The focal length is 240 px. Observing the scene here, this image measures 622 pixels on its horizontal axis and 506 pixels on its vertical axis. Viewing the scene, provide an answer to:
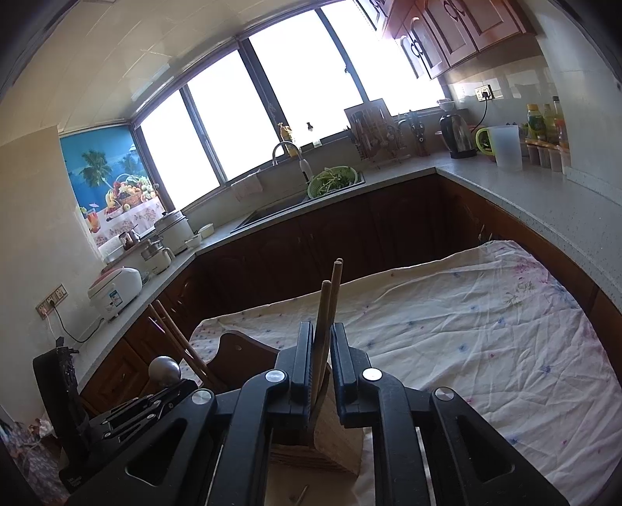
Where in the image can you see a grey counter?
(525, 195)

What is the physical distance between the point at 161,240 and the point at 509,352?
187.9 cm

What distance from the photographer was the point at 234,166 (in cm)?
180.7

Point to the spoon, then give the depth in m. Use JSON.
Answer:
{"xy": [165, 370], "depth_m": 0.186}

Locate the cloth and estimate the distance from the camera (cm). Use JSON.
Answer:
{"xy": [486, 331], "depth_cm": 26.6}

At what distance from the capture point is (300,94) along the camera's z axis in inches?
56.89

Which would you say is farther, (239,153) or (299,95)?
(239,153)

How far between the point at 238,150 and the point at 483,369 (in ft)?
6.706

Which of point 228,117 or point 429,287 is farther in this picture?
point 228,117

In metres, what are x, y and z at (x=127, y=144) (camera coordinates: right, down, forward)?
(-1.795, -1.164, 1.514)

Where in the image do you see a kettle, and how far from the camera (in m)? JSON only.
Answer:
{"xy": [457, 132], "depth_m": 0.867}

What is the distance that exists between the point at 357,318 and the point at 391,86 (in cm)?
173.4

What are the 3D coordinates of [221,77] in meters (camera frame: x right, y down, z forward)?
(-0.788, -1.576, 1.406)

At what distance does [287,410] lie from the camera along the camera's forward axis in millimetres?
64

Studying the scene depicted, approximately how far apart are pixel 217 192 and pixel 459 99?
6.604ft

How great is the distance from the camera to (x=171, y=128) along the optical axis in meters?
1.638

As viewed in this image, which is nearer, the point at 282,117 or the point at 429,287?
the point at 429,287

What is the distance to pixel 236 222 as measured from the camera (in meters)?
1.555

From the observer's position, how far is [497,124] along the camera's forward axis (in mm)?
862

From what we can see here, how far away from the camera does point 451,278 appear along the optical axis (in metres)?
0.379

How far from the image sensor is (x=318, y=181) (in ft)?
4.468
